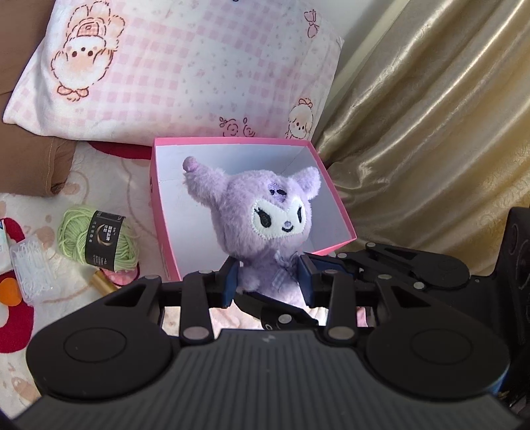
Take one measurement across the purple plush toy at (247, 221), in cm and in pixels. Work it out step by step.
Actual size: about 7.1 cm
Endpoints: (242, 290), (252, 170)
Apparent size = sqrt((252 - 242)^2 + (290 - 170)^2) = 120 px
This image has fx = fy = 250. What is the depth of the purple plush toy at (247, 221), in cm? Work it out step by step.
Distance from the camera = focal length * actual size / apparent size = 250 * 7.1 / 120 = 14.8 cm
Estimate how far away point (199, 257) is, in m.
0.364
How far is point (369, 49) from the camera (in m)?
0.698
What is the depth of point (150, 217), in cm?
35.7
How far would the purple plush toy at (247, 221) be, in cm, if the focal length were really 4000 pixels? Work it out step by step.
Distance from the camera = focal length * actual size / apparent size = 4000 * 7.1 / 120 = 236.7 cm
